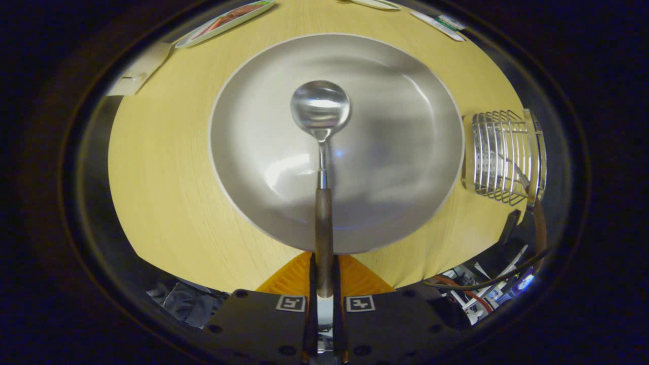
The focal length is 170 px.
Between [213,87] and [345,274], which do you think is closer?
[345,274]

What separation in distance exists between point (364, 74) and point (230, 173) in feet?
0.495

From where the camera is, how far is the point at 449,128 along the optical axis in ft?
0.366

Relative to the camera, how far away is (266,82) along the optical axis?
0.373 ft

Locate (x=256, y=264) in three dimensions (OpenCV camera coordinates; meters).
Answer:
(-0.080, 0.108, 0.159)

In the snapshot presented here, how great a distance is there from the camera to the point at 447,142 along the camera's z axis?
4.57 inches

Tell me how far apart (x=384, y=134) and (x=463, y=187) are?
12.4 cm

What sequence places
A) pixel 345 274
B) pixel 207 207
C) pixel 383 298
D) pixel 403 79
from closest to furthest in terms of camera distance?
pixel 383 298 → pixel 345 274 → pixel 403 79 → pixel 207 207

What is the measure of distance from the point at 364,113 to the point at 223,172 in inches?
4.92

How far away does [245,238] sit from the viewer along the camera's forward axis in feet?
0.497

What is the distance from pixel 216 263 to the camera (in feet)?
0.516

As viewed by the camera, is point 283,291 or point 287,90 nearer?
point 283,291

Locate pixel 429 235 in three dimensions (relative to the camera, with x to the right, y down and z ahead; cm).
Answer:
(12.2, 6.9, 15.6)

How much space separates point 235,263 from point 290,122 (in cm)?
18.9

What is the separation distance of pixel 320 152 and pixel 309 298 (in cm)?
11.0

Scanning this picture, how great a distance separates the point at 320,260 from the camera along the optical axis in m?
0.105

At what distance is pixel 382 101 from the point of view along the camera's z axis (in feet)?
0.410

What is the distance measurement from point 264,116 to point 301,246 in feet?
0.405

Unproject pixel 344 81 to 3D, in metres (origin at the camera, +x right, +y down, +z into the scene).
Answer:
(0.017, -0.103, 0.121)

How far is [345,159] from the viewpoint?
134 millimetres

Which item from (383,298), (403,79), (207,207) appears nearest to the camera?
(383,298)

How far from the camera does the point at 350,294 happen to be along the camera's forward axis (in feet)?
0.233
